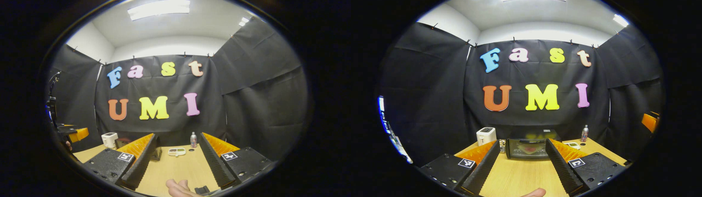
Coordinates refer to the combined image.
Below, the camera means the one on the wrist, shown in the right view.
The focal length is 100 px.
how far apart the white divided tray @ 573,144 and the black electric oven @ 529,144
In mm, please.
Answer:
~394 millimeters
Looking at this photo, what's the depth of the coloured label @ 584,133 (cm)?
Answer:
~63.3 centimeters
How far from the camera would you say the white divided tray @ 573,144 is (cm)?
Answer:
~60.4 centimeters
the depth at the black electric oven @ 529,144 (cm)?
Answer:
~48.7 centimeters
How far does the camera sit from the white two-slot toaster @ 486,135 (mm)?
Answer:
~599 millimeters
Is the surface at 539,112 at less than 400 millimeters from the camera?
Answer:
no
